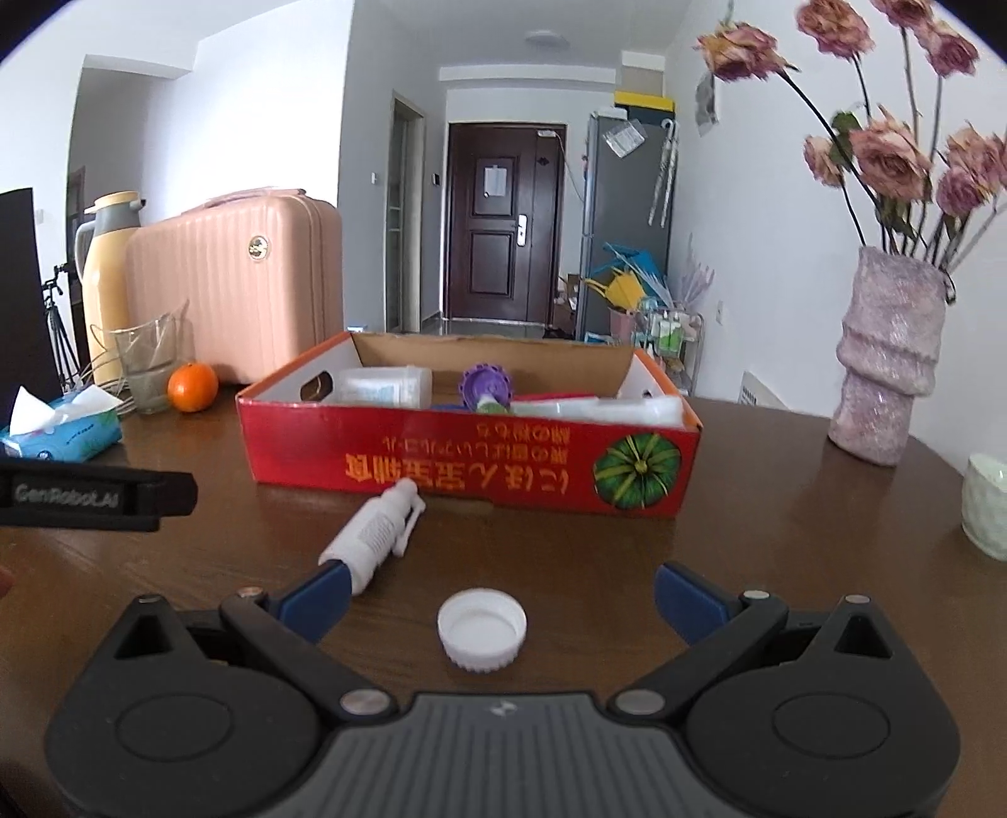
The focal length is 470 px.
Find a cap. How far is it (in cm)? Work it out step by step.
Position in the image: (482, 628)
Edges: (437, 630), (527, 630)
Size in the image = 527 - 437 = 90 px
Real size: about 4.0 cm
Distance = focal length * real size / size in the image = 470 * 4.0 / 90 = 20.9 cm
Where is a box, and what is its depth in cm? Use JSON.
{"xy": [466, 466], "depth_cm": 30.6}
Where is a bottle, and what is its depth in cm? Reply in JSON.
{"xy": [375, 532], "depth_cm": 24.7}
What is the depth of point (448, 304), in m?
4.675
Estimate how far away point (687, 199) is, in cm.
211.4
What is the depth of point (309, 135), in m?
2.122
